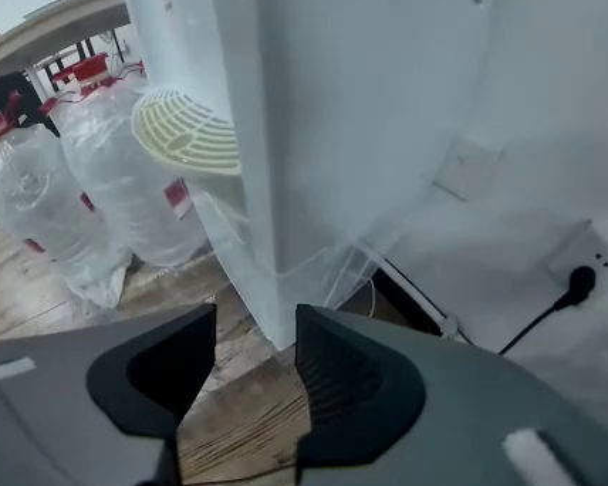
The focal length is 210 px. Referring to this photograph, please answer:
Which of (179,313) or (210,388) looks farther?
(210,388)

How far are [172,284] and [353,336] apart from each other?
1.832ft

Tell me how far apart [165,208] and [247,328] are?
333 mm

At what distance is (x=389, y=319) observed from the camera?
503 millimetres

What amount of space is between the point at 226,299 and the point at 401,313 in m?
0.41

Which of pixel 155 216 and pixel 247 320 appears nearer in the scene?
pixel 155 216

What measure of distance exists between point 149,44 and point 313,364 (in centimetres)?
33.3

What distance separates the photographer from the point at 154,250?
46.6cm

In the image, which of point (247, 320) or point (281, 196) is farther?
point (247, 320)

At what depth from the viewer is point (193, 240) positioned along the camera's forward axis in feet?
1.74

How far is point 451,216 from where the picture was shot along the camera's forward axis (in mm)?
317

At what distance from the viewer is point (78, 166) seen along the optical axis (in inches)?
9.19

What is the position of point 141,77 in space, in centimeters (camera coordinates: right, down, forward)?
(-26.2, -27.5, 22.4)

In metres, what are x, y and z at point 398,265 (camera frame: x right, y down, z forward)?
(0.203, 0.050, 0.468)

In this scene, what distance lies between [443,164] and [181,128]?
33.2 centimetres

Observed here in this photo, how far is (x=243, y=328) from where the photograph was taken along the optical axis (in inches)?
18.61

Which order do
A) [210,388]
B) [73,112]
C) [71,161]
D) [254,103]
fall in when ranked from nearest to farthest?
[254,103] < [73,112] < [71,161] < [210,388]

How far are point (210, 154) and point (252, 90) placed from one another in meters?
0.07

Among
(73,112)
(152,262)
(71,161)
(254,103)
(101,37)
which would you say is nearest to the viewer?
(254,103)

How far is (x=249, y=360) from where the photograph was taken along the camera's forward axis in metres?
0.44

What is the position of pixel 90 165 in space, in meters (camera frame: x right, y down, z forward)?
(-0.363, -0.122, 0.237)

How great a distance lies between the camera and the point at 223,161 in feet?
0.38

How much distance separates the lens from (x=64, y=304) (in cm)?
40.2
